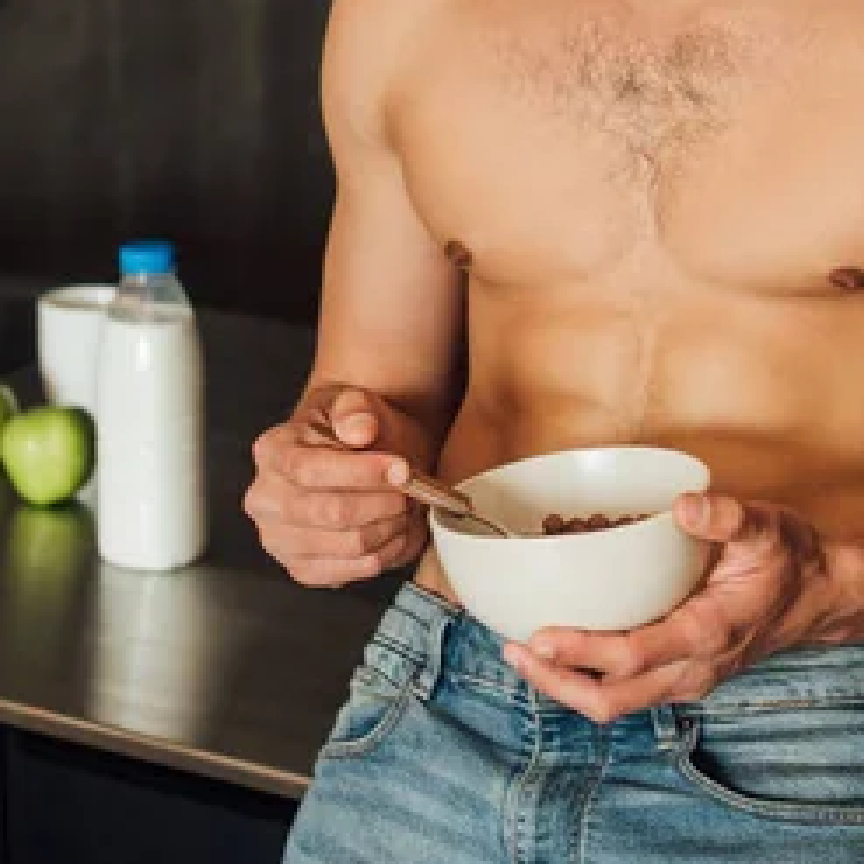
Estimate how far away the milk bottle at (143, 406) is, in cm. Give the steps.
Edge pixels: (151, 241), (149, 573)
Physical size ≈ 22.8 cm
Size in the image = √((151 - 149)² + (573 - 241)²) = 332 px
Focal length ≈ 2540 px
Depth = focal length × physical size / size in the image = 2540 × 22.8 / 332 = 174.4 cm
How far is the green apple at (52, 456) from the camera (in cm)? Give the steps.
Edge pixels: (45, 405), (45, 508)
Physical size ≈ 7.5 cm
Size in the image = 508 - 405 = 103 px
Depth = focal length × physical size / size in the image = 2540 × 7.5 / 103 = 185.0 cm
